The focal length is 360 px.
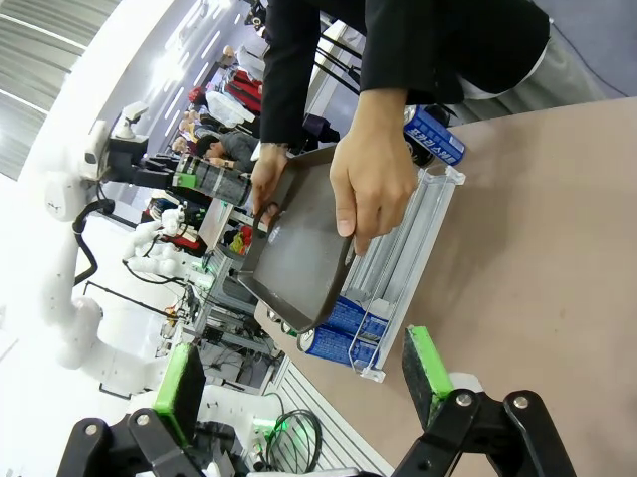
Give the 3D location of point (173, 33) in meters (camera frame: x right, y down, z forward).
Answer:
(-1.678, -2.388, 3.563)

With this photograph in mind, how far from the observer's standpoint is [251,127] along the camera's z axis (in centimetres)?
396.2

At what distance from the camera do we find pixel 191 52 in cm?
386.1

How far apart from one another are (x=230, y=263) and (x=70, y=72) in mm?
2756

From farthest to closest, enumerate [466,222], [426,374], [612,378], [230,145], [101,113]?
[101,113], [230,145], [466,222], [612,378], [426,374]

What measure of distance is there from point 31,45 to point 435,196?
4248 millimetres

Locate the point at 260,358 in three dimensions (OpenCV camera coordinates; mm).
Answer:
(-509, 1050, 3087)

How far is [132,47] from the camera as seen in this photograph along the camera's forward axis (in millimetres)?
3161

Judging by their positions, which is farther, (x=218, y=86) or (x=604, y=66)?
(x=218, y=86)

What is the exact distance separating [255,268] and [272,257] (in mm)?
73

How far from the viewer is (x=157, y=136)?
4.075m

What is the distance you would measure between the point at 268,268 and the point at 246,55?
167.20 inches

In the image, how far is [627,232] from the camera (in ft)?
1.004

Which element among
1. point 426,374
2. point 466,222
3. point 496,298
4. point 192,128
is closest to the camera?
point 426,374

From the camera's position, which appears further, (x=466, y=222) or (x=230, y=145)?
(x=230, y=145)

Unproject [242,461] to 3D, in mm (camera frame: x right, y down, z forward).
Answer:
(-260, 760, 1073)

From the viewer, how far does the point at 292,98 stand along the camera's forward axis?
0.754m

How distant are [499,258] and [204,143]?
2.942 metres

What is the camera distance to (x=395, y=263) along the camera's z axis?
65.5cm

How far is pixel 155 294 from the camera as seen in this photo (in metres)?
3.177

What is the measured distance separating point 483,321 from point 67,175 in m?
0.713

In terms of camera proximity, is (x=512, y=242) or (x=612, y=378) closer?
(x=612, y=378)

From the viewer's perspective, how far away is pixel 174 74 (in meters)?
3.874
